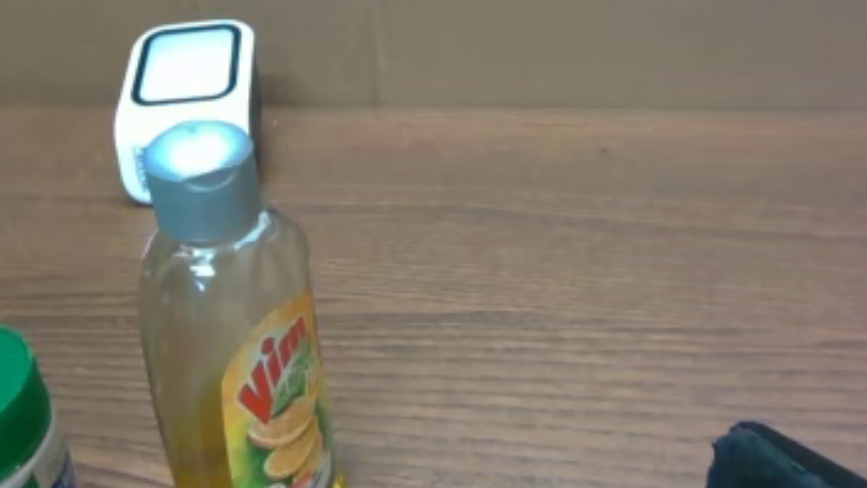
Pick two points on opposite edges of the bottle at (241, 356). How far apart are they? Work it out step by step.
Physical size: about 5.1 cm
Edge pixels: (150, 371), (317, 345)
Size in pixels = sqrt((317 - 150)^2 + (371 - 345)^2) = 169 px
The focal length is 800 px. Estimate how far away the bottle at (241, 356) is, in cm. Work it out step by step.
Depth = focal length * physical size / size in pixels = 800 * 5.1 / 169 = 24.1 cm
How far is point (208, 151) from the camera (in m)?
0.221
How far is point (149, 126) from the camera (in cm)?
51.3
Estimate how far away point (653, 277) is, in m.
0.410
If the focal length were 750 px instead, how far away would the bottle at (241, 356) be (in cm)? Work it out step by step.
Depth = focal length * physical size / size in pixels = 750 * 5.1 / 169 = 22.6 cm
